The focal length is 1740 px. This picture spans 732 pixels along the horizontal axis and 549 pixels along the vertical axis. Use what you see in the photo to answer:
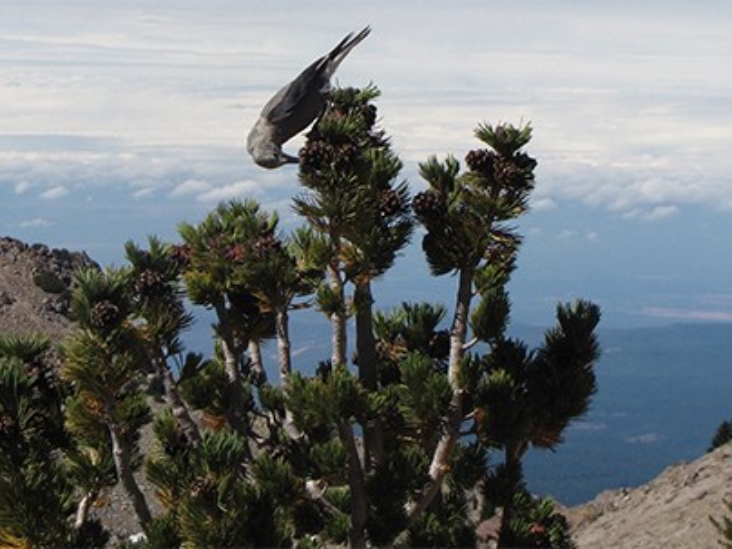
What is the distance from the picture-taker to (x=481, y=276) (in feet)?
31.7

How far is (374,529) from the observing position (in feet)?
32.6

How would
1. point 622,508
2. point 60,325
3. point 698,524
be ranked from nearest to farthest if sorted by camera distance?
point 698,524, point 622,508, point 60,325

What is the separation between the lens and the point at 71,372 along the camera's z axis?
30.7ft

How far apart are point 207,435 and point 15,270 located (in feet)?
187

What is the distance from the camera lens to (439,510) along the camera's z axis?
10510 mm

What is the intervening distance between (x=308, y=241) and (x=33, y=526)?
2.18 meters

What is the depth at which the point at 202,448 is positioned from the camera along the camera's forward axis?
30.3 feet

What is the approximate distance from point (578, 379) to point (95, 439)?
2777 mm

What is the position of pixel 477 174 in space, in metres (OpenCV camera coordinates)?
(0.61, -0.55, 9.66)

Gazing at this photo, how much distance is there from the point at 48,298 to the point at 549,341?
178ft

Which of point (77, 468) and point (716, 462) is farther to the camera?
point (716, 462)

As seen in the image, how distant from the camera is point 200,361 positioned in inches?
398

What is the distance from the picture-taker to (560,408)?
393 inches

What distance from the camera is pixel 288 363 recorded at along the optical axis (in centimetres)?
991

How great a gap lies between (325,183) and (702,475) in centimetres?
3305

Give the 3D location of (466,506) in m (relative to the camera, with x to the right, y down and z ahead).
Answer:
(0.64, 1.47, 11.08)

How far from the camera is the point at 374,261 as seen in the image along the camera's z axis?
9478 mm

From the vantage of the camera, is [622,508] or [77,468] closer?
[77,468]

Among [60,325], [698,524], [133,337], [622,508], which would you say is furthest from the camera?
[60,325]

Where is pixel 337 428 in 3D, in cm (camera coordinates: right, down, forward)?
(-15, 83, 933)

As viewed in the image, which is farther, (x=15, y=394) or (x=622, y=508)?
(x=622, y=508)

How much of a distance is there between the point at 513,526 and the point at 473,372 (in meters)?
1.46
